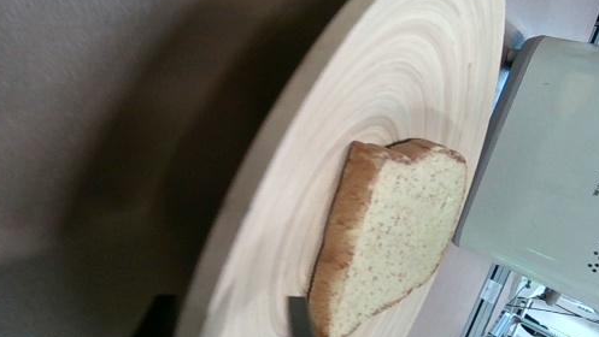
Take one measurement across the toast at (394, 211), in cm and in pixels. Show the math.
Actual size ≈ 11.7 cm
Endpoints: (358, 329), (417, 138)
Size in the image = √((417 - 358)² + (329 - 138)²) = 200 px
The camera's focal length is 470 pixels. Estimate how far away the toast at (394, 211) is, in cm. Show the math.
Depth = focal length × actual size / size in the image = 470 × 11.7 / 200 = 27.5 cm
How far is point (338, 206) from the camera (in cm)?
22.0
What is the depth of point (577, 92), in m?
0.441
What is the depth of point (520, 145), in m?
0.467
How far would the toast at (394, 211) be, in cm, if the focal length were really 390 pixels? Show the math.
Depth = focal length × actual size / size in the image = 390 × 11.7 / 200 = 22.8 cm
